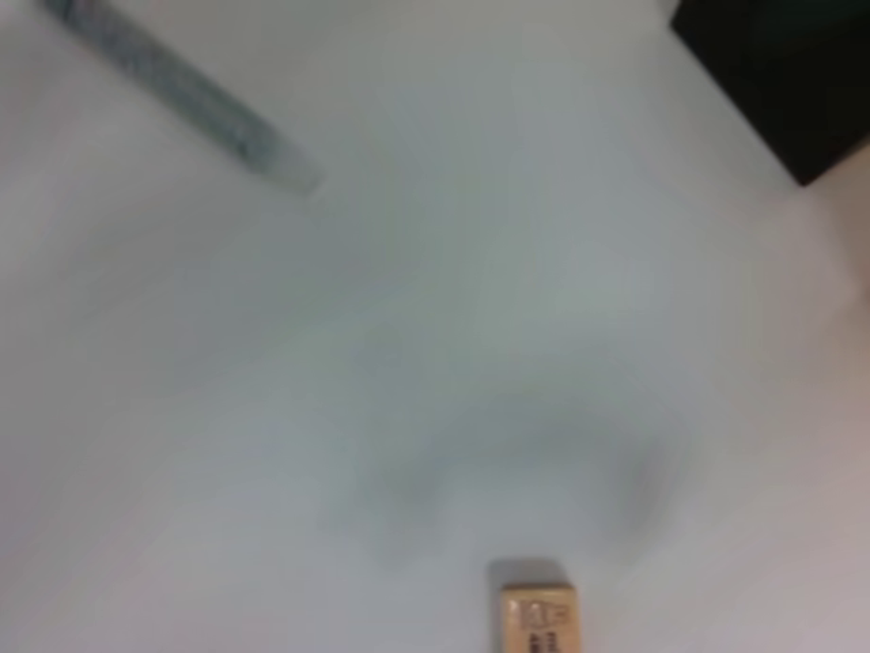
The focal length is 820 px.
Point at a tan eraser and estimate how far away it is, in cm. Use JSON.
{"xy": [537, 621], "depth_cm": 23.4}
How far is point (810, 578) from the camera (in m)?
0.244
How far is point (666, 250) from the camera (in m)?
0.260
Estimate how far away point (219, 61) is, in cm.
27.1
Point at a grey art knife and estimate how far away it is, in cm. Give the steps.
Pixel: (177, 89)
Endpoints: (168, 107), (198, 68)
Span in pixels = √((198 − 168)² + (107 − 68)²) = 49 px
Real span ≈ 1.6 cm
Distance from the camera = focal length × real span / span in pixels = 820 × 1.6 / 49 = 26.8 cm
